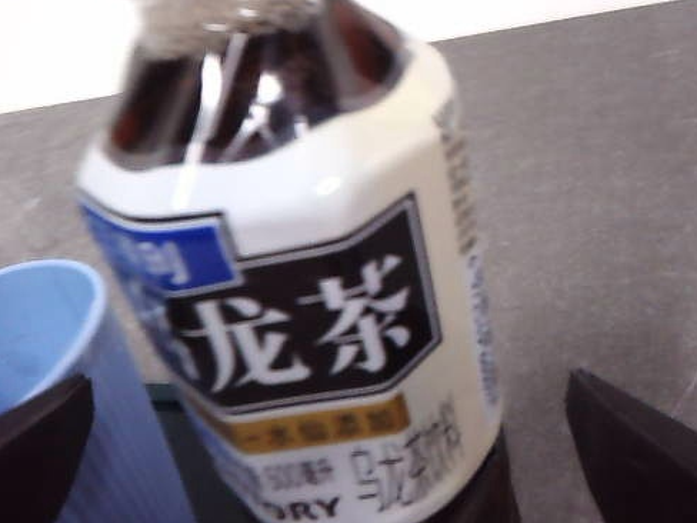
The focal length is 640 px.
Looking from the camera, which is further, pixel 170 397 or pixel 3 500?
pixel 170 397

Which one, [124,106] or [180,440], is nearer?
[124,106]

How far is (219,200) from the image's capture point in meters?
0.080

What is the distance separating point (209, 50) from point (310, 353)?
44mm

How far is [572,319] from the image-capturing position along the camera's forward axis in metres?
0.283

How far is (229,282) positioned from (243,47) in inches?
1.21

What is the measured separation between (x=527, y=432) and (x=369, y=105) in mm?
192

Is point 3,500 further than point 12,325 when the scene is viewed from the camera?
No

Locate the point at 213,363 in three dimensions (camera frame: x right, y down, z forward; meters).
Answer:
(-0.020, 0.015, 0.094)

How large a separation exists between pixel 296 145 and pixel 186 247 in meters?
0.020

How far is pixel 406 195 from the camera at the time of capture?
0.085m

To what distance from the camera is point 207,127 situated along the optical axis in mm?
82

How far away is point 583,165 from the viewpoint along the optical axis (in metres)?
0.378

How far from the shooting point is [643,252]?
1.005 ft

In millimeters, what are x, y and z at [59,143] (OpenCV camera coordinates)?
(-289, -118, 635)

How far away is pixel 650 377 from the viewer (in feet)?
0.819

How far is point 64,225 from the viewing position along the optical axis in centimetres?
48.1

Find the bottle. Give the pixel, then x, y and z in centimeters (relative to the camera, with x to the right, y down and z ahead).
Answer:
[302, 285], at (-0.6, 0.3, 8.5)
